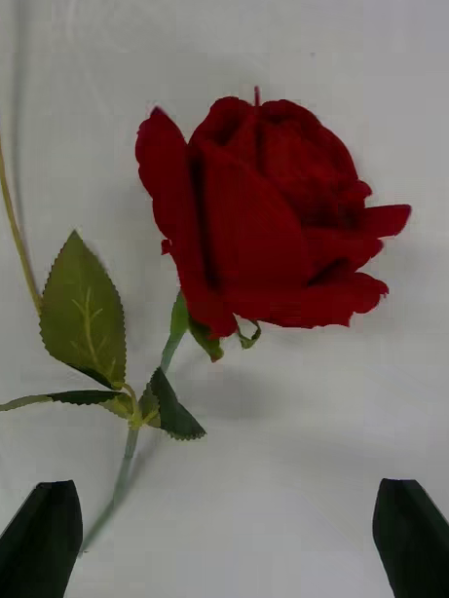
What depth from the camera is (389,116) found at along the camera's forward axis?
5.68 inches

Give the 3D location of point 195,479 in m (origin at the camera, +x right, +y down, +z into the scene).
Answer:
(-0.018, 0.109, 0.228)

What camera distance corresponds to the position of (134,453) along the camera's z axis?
230mm

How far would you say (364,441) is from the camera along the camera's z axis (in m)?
0.196

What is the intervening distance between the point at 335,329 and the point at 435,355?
0.150ft

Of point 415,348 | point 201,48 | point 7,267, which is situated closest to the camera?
point 201,48

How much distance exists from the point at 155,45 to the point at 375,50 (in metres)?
0.083

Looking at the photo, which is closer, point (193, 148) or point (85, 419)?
point (193, 148)

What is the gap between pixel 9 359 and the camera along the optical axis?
0.223m

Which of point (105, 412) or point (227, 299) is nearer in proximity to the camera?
point (227, 299)

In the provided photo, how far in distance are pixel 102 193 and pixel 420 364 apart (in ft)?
0.545

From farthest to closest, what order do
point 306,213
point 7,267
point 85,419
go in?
point 85,419, point 7,267, point 306,213

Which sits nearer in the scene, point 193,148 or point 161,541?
point 193,148

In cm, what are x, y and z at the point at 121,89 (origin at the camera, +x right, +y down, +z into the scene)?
(-4.3, -8.8, 15.9)

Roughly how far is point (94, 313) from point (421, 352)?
15.0cm

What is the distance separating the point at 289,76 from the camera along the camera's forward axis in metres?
0.146

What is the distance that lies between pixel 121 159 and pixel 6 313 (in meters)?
0.112

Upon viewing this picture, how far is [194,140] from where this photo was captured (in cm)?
10.6

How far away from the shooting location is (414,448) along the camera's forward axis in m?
0.192

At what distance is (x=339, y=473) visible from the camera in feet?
0.677

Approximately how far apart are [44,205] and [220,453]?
0.532 ft

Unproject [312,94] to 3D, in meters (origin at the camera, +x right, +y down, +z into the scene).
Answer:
(0.033, -0.078, 0.147)

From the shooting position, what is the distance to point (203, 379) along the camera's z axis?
20.2 cm
